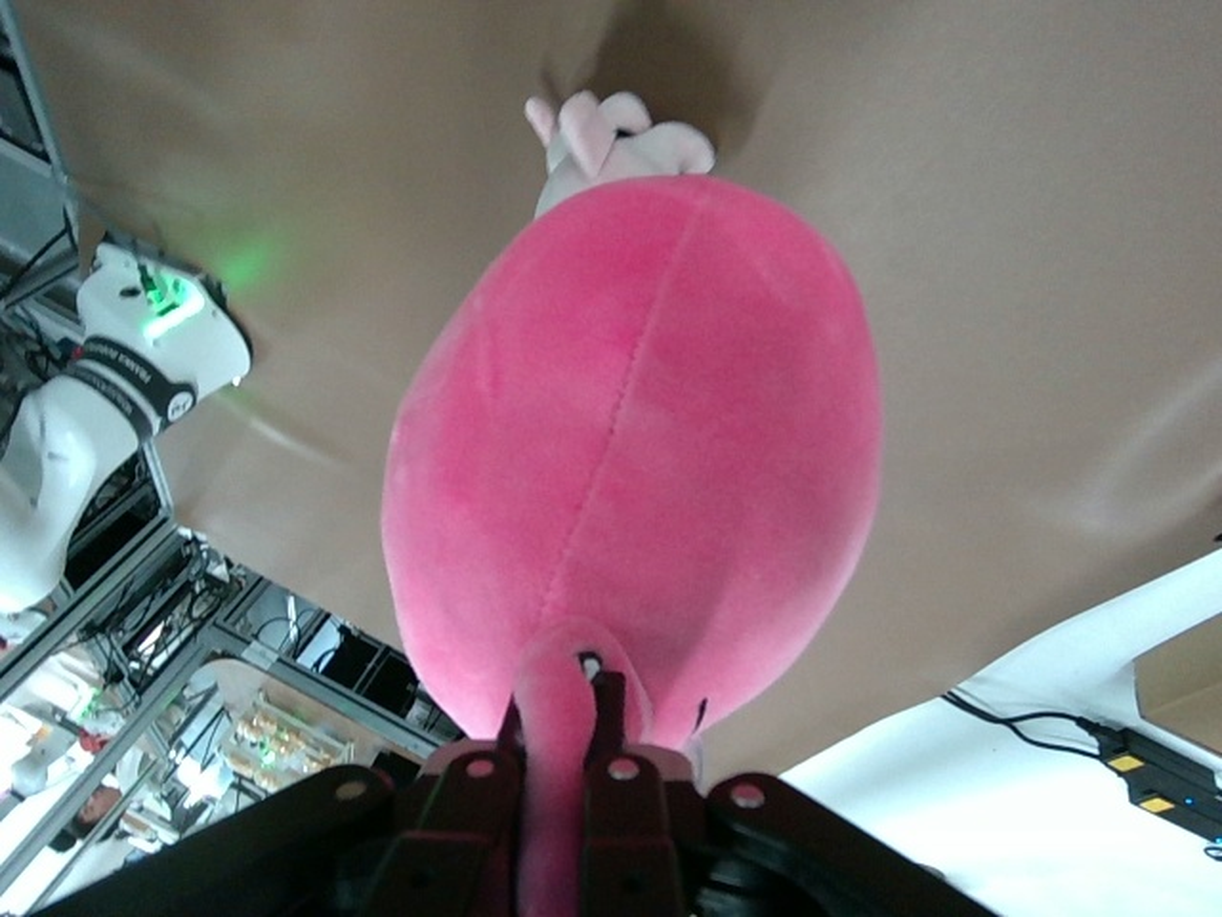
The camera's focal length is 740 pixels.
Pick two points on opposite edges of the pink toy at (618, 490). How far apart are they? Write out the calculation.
True size: about 14.4 cm
Opposite edges: (438, 699), (829, 247)
Apparent size = sqrt((829 - 438)^2 + (699 - 247)^2) = 598 px
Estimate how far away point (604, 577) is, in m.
0.150
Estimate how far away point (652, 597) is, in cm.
15.1
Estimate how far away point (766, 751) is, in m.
1.198
